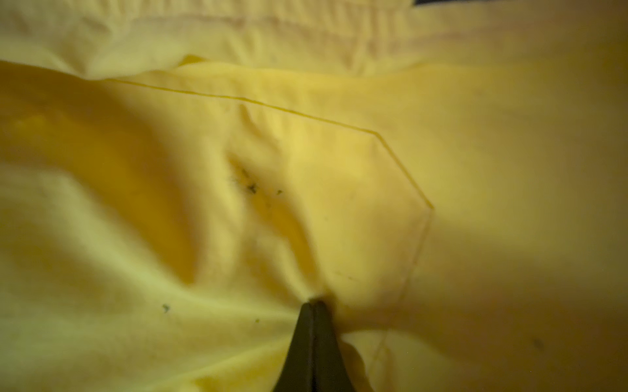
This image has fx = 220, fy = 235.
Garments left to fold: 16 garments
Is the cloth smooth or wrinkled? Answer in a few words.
Wrinkled and bunched up.
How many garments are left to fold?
There are 16 garments left to fold.
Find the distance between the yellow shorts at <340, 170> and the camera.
about 3.5 in
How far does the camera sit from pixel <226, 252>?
about 4.0 in
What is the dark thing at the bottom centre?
It is the tip of a dark gripper.
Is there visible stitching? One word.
Yes
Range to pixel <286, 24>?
about 3.2 in
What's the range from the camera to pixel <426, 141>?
about 3.1 in
